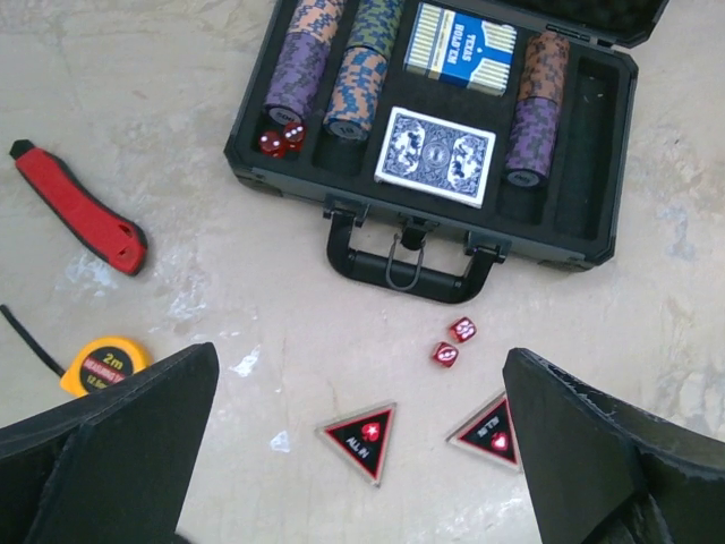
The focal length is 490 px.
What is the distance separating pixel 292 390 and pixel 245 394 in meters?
0.04

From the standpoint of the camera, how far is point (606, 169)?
0.42m

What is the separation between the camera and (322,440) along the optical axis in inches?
16.10

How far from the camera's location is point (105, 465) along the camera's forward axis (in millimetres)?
89

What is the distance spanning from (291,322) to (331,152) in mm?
150

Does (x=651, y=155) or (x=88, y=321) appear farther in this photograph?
(x=651, y=155)

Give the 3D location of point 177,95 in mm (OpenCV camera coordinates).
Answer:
(-172, -164, 462)

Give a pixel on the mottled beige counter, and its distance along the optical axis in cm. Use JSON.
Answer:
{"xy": [691, 340], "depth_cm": 44.8}

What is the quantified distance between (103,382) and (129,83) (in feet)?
0.89

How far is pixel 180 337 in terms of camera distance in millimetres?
418

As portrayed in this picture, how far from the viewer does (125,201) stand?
0.44 m

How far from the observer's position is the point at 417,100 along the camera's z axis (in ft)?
1.37

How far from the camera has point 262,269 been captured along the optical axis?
434mm

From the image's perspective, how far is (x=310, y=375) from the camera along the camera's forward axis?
419 mm

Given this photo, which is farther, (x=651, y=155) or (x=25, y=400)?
(x=651, y=155)

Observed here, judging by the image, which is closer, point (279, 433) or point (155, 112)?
point (279, 433)

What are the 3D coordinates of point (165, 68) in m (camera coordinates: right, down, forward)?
(-0.185, -0.191, 0.467)

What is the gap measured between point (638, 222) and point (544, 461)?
43.6 cm
